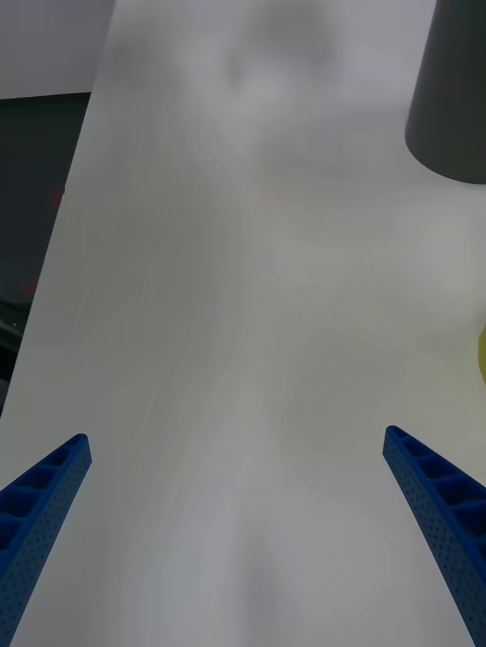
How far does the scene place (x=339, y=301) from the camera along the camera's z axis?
0.400 metres

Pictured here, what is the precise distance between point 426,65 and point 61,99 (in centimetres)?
218.5

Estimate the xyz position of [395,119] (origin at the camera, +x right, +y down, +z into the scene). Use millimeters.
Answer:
(215, -285, 542)

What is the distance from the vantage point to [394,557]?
290 millimetres

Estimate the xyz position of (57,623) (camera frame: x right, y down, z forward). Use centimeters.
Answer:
(-12.4, 20.3, 26.9)

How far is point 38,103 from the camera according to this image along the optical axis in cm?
206.0

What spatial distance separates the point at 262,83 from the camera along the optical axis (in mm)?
590

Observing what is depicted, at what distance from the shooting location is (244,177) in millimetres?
489

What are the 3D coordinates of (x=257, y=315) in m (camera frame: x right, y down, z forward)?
(0.018, -0.011, 0.392)

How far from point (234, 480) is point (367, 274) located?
24.5 centimetres

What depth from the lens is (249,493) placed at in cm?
31.2

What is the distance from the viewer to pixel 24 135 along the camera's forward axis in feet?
6.381

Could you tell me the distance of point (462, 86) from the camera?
0.397 metres

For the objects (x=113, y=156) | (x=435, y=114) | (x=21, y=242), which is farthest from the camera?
(x=21, y=242)

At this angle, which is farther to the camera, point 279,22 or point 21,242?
point 21,242

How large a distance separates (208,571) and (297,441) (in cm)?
11.8

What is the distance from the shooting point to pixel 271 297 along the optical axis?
1.320ft

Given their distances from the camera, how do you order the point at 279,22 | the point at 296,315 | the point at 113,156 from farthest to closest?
the point at 279,22
the point at 113,156
the point at 296,315

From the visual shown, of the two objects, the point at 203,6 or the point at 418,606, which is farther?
the point at 203,6

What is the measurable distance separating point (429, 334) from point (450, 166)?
0.745 feet

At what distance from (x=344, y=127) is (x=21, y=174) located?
1775 millimetres

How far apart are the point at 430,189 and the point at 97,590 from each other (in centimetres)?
52.1

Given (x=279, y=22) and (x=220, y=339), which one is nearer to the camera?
(x=220, y=339)
